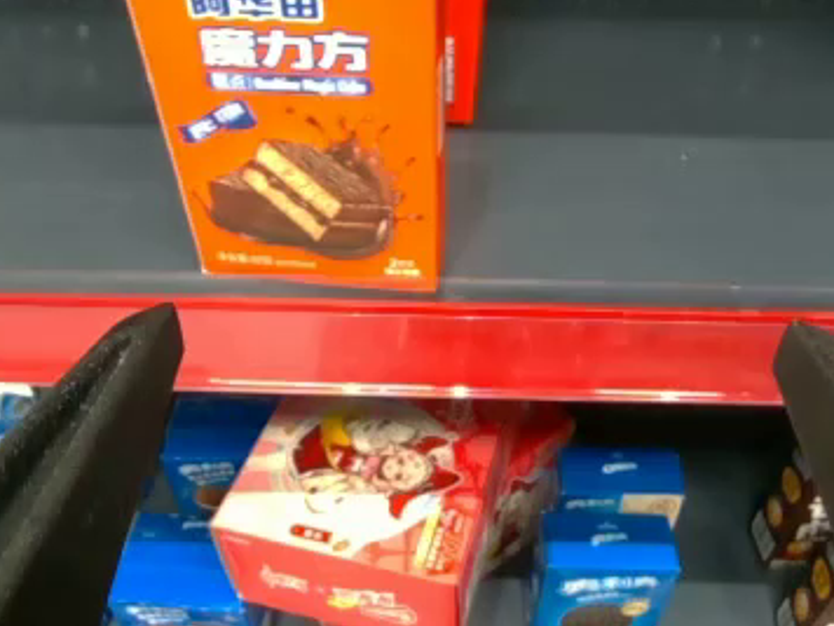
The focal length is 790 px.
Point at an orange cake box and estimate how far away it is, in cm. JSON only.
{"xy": [289, 36], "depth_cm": 24.6}
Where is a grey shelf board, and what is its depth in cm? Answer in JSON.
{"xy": [732, 162], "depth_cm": 38.4}
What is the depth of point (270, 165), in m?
0.281
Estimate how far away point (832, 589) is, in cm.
57.3
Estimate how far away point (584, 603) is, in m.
0.585
